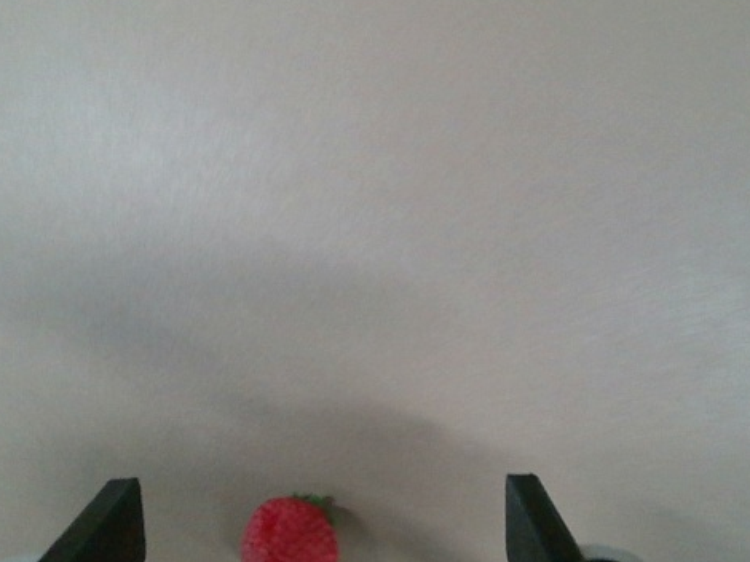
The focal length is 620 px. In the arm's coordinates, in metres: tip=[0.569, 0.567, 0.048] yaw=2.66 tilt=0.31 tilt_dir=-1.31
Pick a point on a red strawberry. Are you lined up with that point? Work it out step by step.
Red strawberry: pixel (289, 543)
Going straight down, the gripper lands at: (361, 454)
Error right in the image ≈ -0.017 m
Error up in the image ≈ -0.023 m
Image right, in the arm's axes = (cos(yaw), sin(yaw)) = (cos(2.66), sin(2.66)) = (-0.886, 0.463)
Image up, in the arm's axes = (-sin(yaw), cos(yaw)) = (-0.463, -0.886)
Move = error right × image right + error up × image up = -0.017 × (-0.886, 0.463) + (-0.023) × (-0.463, -0.886) = (0.026, 0.013) m
Goal = tip + move = (0.569, 0.567) + (0.026, 0.013) = (0.595, 0.580) m
Distance to move = √(0.026² + 0.013²) = 0.029 m
Lined up (within 0.02 m)? 0.029 ≥ 0.02, so no
